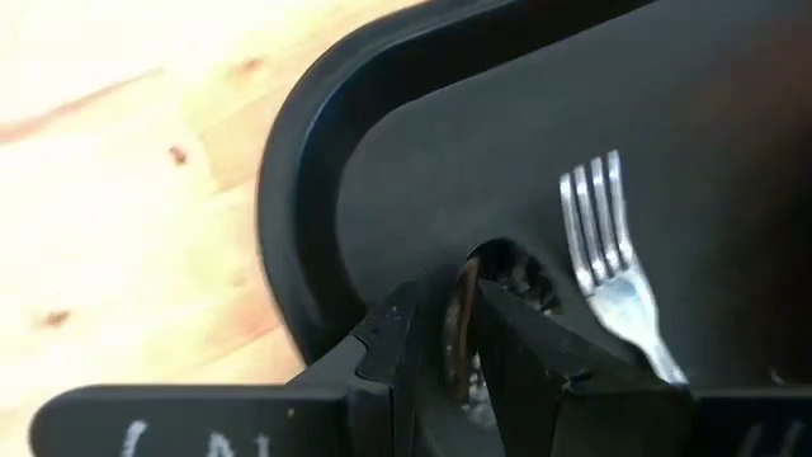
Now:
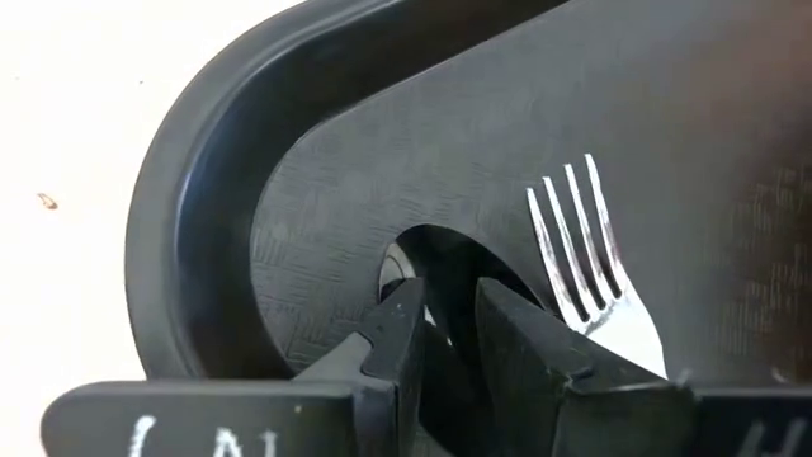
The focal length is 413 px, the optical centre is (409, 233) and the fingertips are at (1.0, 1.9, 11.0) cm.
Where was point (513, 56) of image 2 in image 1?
[555, 65]
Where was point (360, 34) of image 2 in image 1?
[435, 41]
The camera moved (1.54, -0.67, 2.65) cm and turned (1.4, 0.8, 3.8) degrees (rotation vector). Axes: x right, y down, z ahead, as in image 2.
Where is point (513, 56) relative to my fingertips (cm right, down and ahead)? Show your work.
Same point in image 1: (555, 65)
Lens distortion: small
With the camera's turn undone = (555, 65) rotated by (-1.4, -0.8, -3.8) degrees = (536, 68)
Disparity in x = 536 − 513 = 23 px
Pixels from centre = 536 − 409 = 127 px
Depth = (focal length × move right − pixels from centre × move ahead) / disparity = (413 × 1.54 − 127 × 2.65) / 23 = (636.02 − 336.55) / 23 = 299.47 / 23 = 13.0 cm
Right of the camera = (x − centre x) × depth / focal length = (513 − 409) × 13.0 / 413 = 3.3 cm
Down from the camera = (y − centre y) × depth / focal length = (56 − 233) × 13.0 / 413 = -5.6 cm
Offset = (right, down, depth) − fingertips = (3.3, -5.6, 13.0) − (1.0, 1.9, 11.0) = (2.3, -7.5, 2.0) cm
If I closed now, would that point be between the fingertips? no
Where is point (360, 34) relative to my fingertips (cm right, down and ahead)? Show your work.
Same point in image 1: (435, 41)
Lens distortion: small
With the camera's turn undone = (435, 41) rotated by (-1.4, -0.8, -3.8) degrees = (417, 52)
Disparity in x = 417 − 360 = 57 px
Pixels from centre = 417 − 409 = 8 px
Depth = (focal length × move right − pixels from centre × move ahead) / disparity = (413 × 1.54 − 8 × 2.65) / 57 = (636.02 − 21.2) / 57 = 614.82 / 57 = 10.8 cm
Right of the camera = (x − centre x) × depth / focal length = (360 − 409) × 10.8 / 413 = -1.3 cm
Down from the camera = (y − centre y) × depth / focal length = (34 − 233) × 10.8 / 413 = -5.2 cm
Offset = (right, down, depth) − fingertips = (-1.3, -5.2, 10.8) − (1.0, 1.9, 11.0) = (-2.3, -7.1, -0.2) cm
If I closed now, would that point be between the fingertips? no
